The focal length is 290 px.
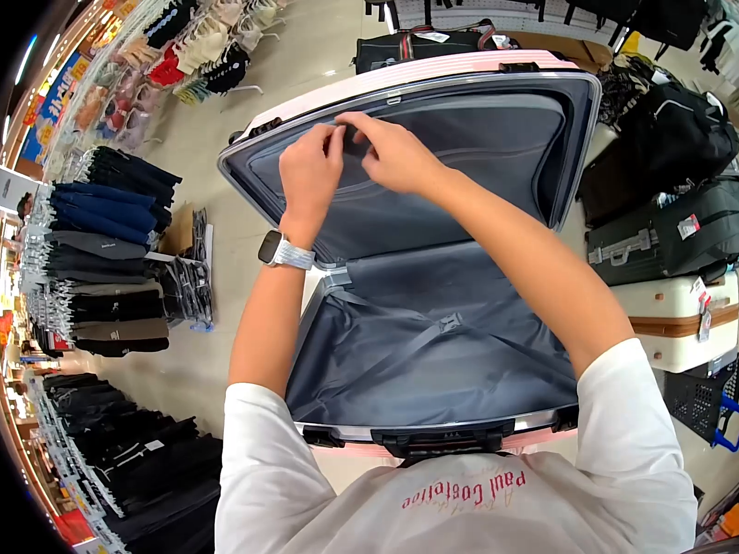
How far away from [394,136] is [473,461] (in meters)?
0.389

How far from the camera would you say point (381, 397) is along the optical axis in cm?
55.8

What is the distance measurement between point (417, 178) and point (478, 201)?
0.071 m

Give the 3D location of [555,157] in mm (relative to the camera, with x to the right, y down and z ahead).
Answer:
(328, -218, 400)

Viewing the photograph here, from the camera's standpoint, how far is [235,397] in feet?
0.850

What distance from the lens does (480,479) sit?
233mm

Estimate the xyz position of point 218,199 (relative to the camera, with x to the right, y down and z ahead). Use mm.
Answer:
(-1022, -499, 1657)

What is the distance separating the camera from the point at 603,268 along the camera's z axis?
3.254ft

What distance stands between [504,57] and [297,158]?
330mm

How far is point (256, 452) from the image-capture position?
8.44 inches

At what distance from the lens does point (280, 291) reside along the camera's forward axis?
31.1 cm

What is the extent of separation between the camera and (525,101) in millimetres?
287

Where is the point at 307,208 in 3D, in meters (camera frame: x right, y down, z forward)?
(-0.072, -0.077, 0.314)

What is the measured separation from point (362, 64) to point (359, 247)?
48.2 cm

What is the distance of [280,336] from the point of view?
30.2 cm

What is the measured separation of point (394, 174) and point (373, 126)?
0.215 ft

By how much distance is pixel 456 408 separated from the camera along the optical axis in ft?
1.569

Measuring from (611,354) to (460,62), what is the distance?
0.405m
